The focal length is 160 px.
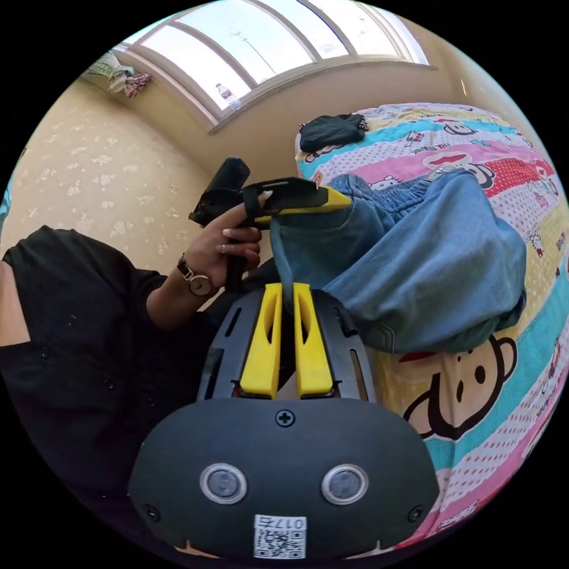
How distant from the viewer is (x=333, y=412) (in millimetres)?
45

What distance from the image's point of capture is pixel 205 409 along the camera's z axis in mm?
44

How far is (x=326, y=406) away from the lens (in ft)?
0.153

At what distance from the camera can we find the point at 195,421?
4.0 cm

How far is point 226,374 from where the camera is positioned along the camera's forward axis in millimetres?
62

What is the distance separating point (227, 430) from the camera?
3.9cm

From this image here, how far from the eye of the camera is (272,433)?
0.130ft

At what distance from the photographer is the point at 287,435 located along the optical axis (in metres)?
0.039

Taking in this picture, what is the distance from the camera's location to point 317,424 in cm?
4.2
